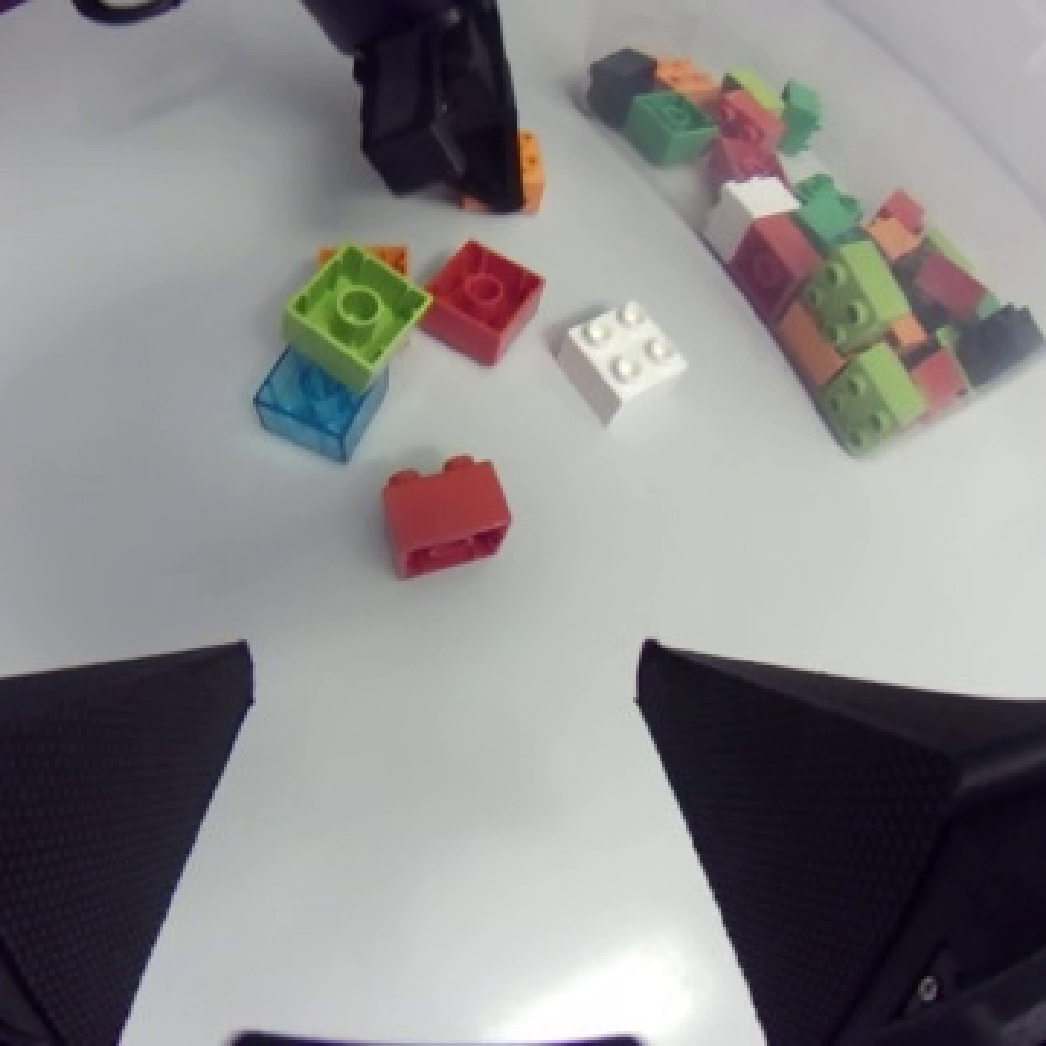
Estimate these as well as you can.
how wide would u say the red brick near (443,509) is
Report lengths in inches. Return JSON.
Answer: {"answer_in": 1.3}
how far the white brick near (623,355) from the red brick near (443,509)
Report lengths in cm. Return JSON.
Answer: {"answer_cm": 8.7}
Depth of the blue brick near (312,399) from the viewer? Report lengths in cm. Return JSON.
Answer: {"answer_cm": 19.8}
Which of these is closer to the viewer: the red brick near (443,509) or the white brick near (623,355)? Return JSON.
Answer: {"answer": "red brick"}
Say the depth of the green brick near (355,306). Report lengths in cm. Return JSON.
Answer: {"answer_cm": 19.1}
